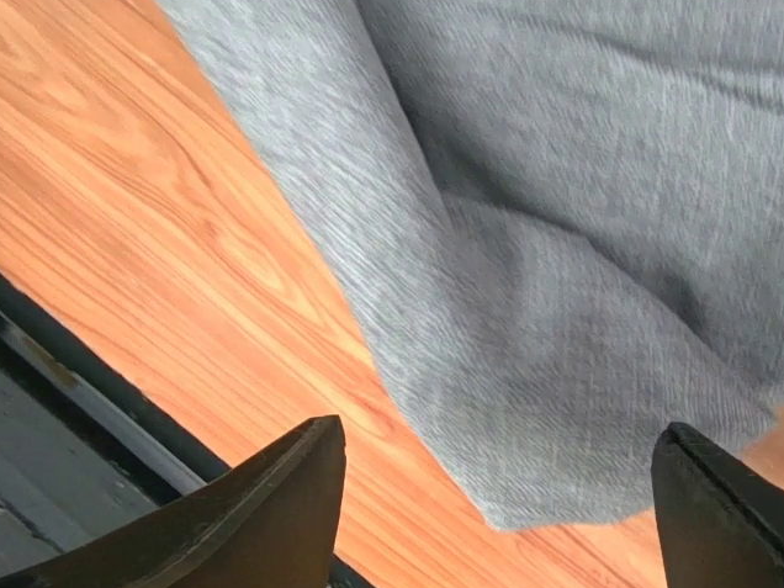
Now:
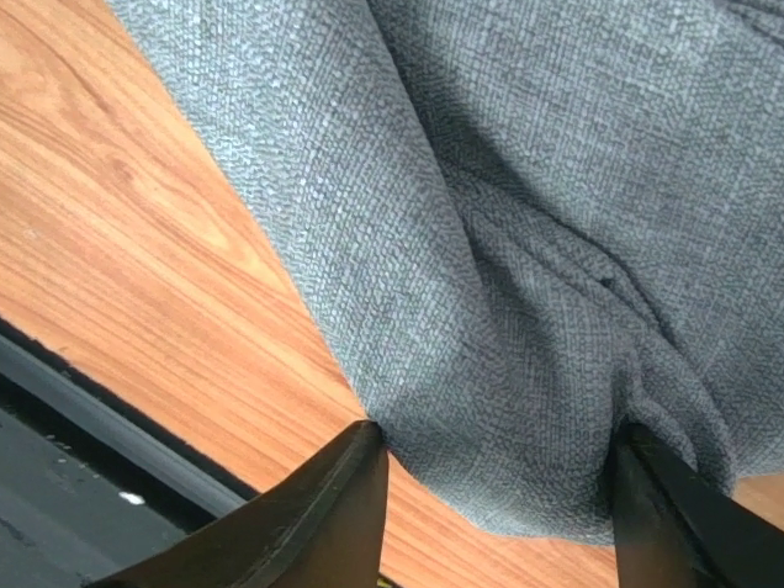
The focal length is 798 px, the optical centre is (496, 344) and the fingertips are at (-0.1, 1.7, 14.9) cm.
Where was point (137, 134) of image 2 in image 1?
[227, 202]
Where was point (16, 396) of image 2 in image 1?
[90, 427]
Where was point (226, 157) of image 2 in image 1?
[282, 180]
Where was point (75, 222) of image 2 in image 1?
[169, 271]
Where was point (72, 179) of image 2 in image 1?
[173, 237]
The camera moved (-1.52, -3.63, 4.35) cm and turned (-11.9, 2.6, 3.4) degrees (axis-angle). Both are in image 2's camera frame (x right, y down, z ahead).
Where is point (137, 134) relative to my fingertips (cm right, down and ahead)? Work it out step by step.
Match in image 1: (227, 202)
Lens distortion: small
Corrected for the turn = (227, 202) rotated by (11.9, -2.6, -3.4) degrees = (154, 37)
Parallax in y = 37 − 134 = -97 px
Pixels from centre = 37 − 344 = -307 px
Depth = (focal length × move down − pixels from centre × move ahead) / parallax = (798 × (-3.63) − (-307) × 4.35) / (-97) = (-2896.74 − (-1335.45)) / (-97) = -1561.29 / (-97) = 16.1 cm
Right of the camera = (x − centre x) × depth / focal length = (137 − 496) × 16.1 / 798 = -7.2 cm
Down from the camera = (y − centre y) × depth / focal length = (134 − 344) × 16.1 / 798 = -4.2 cm
Offset = (right, down, depth) − fingertips = (-7.2, -4.2, 16.1) − (-0.1, 1.7, 14.9) = (-7.1, -5.9, 1.2) cm
Between the fingers? no
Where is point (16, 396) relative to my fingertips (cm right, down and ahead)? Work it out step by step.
Match in image 1: (90, 427)
Lens distortion: small
Corrected for the turn = (90, 427) rotated by (11.9, -2.6, -3.4) degrees = (45, 286)
Parallax in y = 286 − 396 = -110 px
Pixels from centre = 286 − 344 = -58 px
Depth = (focal length × move down − pixels from centre × move ahead) / parallax = (798 × (-3.63) − (-58) × 4.35) / (-110) = (-2896.74 − (-252.3)) / (-110) = -2644.44 / (-110) = 24.0 cm
Right of the camera ≈ -14.6 cm
Down from the camera ≈ 1.6 cm
Offset = (right, down, depth) − fingertips = (-14.6, 1.6, 24.0) − (-0.1, 1.7, 14.9) = (-14.5, -0.1, 9.1) cm
Between the fingers? no
